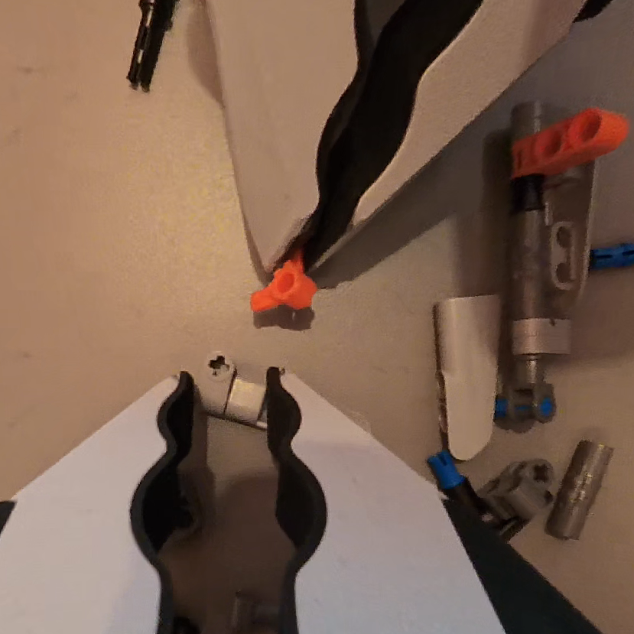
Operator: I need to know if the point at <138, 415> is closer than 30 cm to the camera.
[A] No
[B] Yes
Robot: [B]
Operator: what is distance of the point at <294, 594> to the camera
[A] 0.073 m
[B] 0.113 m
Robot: [A]
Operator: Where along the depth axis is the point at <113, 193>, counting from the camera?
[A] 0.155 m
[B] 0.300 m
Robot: [A]
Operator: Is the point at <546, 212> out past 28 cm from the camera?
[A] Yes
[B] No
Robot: [B]
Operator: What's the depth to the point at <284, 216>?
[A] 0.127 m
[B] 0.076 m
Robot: [A]
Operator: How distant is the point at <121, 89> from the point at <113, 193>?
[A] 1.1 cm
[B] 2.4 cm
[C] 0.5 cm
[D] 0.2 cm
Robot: [B]
